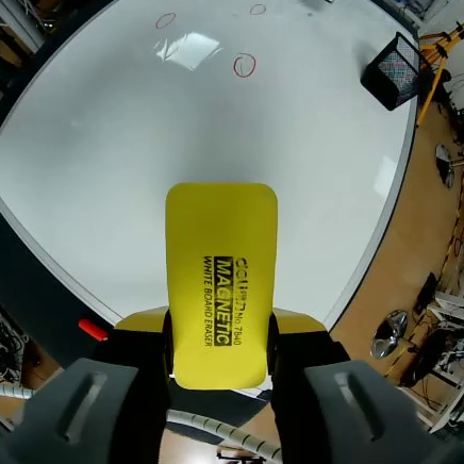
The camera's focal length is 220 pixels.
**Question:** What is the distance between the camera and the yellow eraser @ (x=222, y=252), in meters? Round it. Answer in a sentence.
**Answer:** In camera coordinates, the yellow eraser @ (x=222, y=252) has a depth of 0.10m.

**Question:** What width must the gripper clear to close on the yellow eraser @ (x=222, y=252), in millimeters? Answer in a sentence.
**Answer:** The width across the yellow eraser @ (x=222, y=252) works out to 47mm.

